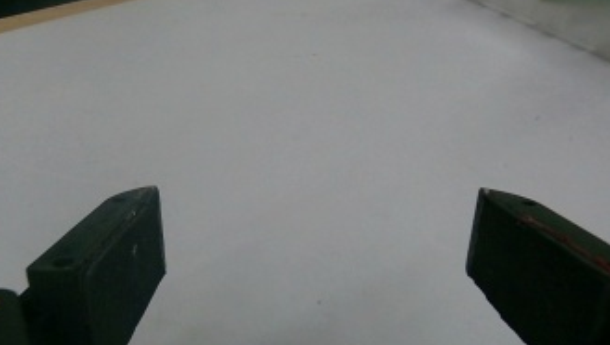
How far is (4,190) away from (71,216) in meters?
0.05

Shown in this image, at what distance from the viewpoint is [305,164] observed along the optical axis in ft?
0.73

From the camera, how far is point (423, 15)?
36.0cm

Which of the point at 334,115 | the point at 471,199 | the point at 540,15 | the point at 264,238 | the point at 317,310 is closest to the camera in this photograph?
the point at 317,310

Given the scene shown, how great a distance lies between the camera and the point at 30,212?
19.1cm

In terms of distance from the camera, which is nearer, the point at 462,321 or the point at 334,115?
the point at 462,321

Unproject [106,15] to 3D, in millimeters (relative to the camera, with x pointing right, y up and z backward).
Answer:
(-175, 138, -348)

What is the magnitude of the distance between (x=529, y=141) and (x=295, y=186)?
14.2 cm

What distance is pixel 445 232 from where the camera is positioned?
19.4cm

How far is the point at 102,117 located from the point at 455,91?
9.07 inches

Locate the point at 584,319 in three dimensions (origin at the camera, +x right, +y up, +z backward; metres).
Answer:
(0.048, -0.025, -0.071)

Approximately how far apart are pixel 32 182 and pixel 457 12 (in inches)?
13.94

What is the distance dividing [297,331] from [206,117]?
5.77 inches

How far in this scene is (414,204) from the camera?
0.674 feet

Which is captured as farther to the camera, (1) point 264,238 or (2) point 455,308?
(1) point 264,238

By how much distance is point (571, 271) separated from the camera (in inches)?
2.88

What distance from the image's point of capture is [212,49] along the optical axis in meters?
0.31

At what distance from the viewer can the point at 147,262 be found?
7.9 centimetres

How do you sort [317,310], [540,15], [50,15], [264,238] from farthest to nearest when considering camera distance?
[50,15], [540,15], [264,238], [317,310]

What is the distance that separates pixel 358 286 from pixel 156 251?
10.8cm

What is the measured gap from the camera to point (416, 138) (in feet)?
0.80

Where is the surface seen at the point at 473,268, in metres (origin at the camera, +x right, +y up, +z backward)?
(0.042, -0.024, -0.102)
